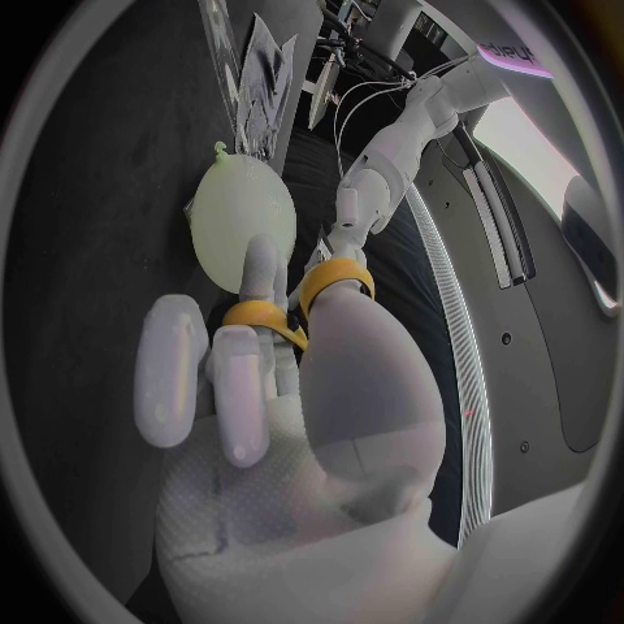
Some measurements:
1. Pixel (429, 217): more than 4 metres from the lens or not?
No.
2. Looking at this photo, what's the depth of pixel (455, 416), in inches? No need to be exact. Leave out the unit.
40
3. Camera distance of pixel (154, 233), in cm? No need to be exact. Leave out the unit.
15
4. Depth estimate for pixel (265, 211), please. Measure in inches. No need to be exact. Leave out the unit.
7
